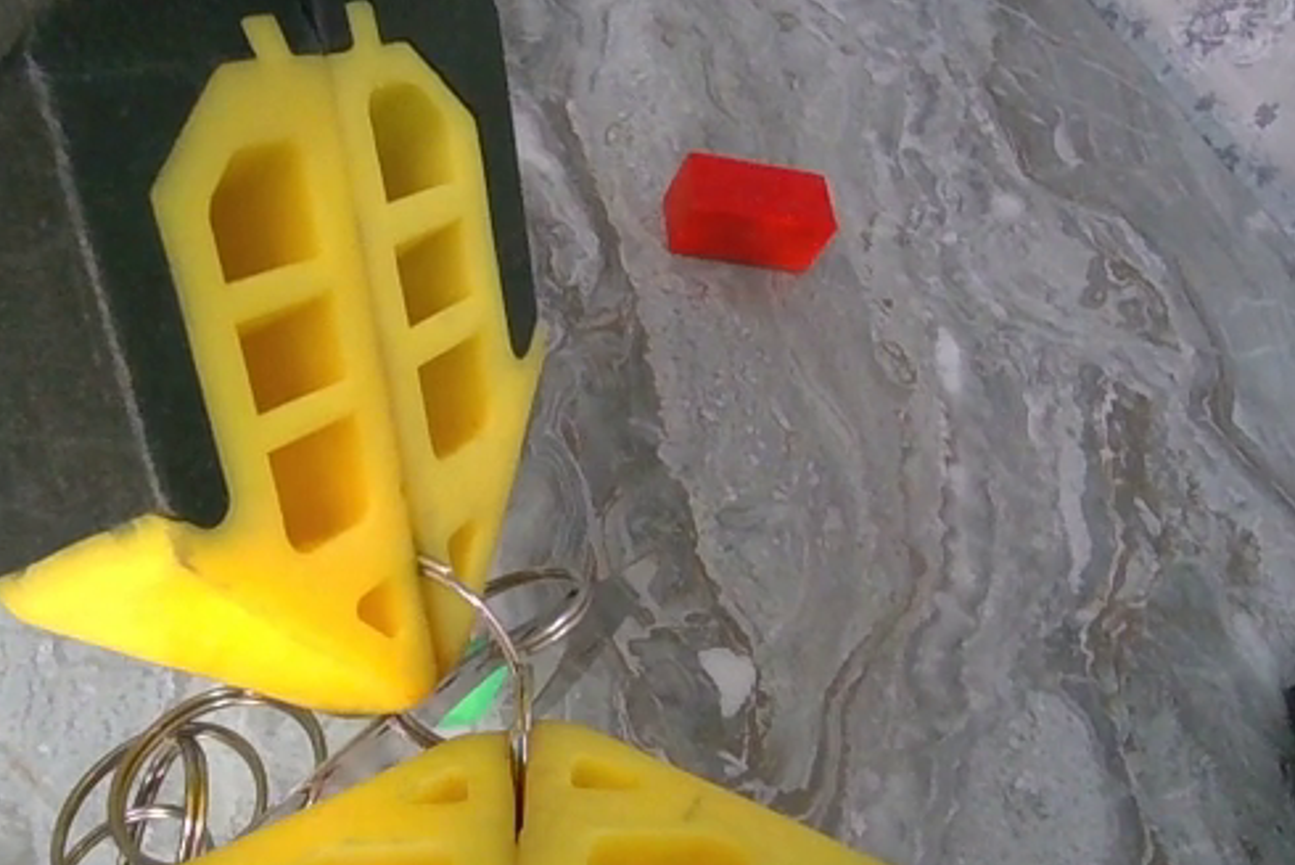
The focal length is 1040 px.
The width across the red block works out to 0.04 meters.
